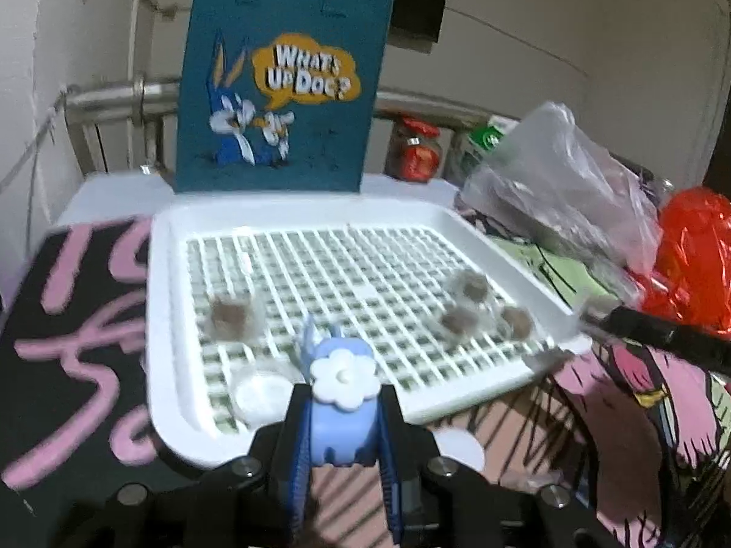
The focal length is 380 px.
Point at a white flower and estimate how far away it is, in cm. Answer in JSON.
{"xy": [343, 376], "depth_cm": 11.2}
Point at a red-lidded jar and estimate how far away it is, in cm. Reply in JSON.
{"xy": [415, 154], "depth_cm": 57.0}
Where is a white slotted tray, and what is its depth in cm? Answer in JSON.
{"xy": [364, 263], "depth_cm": 33.1}
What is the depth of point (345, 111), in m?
0.457
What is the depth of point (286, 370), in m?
0.216
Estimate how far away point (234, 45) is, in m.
0.359
